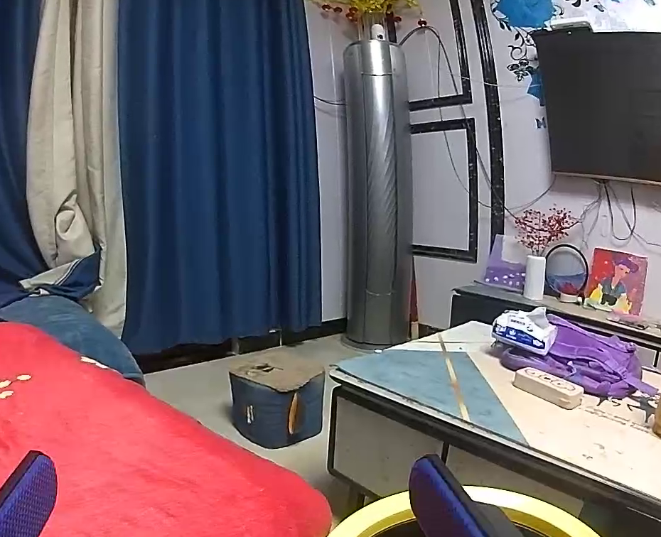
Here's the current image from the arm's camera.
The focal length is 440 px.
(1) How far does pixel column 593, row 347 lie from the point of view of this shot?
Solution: It's about 925 mm away.
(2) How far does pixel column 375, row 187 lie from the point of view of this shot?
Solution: It's about 2390 mm away.
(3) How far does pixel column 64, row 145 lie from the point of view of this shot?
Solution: It's about 1499 mm away.
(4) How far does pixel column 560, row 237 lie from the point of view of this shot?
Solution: It's about 1928 mm away.
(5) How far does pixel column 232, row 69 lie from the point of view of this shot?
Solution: It's about 2072 mm away.
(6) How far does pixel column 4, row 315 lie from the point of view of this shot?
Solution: It's about 1132 mm away.
